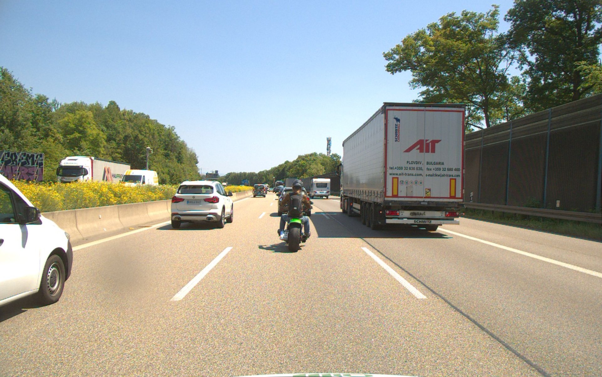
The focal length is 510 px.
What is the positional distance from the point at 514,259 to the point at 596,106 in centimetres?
1192

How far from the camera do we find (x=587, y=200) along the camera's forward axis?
19962 mm

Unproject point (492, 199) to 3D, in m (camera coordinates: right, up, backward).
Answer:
(10.78, -0.74, -29.24)

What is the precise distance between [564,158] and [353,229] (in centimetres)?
1027

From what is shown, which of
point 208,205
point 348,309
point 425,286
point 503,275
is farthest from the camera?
point 208,205

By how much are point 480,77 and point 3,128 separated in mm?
60244

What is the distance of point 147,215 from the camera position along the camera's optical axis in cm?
2083

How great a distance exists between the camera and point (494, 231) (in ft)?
58.4

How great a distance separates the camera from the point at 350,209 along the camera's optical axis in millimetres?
27032

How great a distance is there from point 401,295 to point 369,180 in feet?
40.1

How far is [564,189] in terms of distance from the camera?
70.9 feet

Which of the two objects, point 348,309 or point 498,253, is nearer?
point 348,309

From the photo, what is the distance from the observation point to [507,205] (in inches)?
946

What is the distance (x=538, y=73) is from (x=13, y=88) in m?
73.3

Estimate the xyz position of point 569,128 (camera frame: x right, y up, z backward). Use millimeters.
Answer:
(11193, 2319, -21527)

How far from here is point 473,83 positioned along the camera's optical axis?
49724mm

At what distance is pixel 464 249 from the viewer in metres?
12.8

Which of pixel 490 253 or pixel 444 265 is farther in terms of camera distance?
pixel 490 253

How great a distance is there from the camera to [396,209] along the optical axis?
676 inches

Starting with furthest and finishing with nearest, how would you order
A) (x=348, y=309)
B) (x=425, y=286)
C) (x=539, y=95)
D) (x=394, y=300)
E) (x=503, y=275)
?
(x=539, y=95) → (x=503, y=275) → (x=425, y=286) → (x=394, y=300) → (x=348, y=309)

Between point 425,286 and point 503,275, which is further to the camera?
point 503,275

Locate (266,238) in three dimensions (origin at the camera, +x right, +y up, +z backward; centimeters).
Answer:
(-118, -150, -1511)

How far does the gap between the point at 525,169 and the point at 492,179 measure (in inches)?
159
